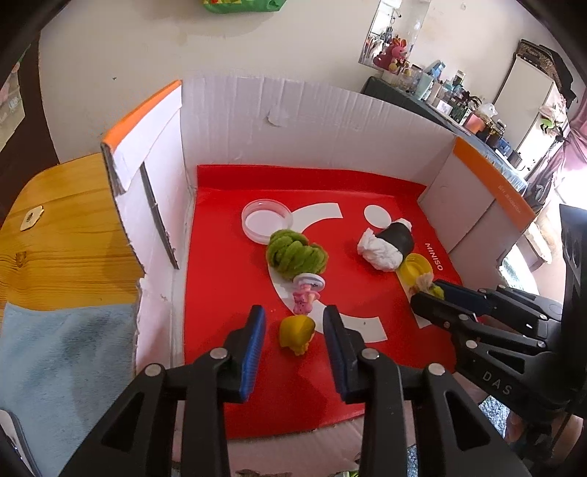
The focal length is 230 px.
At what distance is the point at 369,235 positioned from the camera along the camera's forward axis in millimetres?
177

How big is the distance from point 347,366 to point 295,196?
6.72 inches

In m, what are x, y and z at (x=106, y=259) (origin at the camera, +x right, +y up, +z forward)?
(-0.162, -0.004, 0.144)

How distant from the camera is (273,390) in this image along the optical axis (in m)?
0.113

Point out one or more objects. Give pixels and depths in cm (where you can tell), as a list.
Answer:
- red MINISO mat (227,293): 14.6 cm
- clear shallow dish (267,221)
- blue towel (62,363)
- white cardboard box (312,117): 16.3 cm
- pink figurine (307,293): 13.7 cm
- small yellow toy (296,334): 12.1 cm

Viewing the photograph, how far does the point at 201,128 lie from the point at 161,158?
2.34 inches

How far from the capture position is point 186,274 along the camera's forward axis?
148 mm

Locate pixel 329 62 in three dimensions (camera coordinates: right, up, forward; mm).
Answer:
(175, 964, 814)

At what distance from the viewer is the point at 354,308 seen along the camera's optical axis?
157 millimetres

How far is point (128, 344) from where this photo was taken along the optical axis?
110 mm

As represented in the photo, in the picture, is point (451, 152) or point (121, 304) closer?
point (121, 304)

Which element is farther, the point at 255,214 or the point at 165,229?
the point at 255,214

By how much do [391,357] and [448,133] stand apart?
0.230 metres

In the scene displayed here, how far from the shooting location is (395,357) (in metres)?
0.136

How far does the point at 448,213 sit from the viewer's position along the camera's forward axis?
213mm

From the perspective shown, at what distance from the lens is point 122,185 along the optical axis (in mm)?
62

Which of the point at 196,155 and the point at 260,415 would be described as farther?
the point at 196,155

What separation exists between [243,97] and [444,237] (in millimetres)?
248
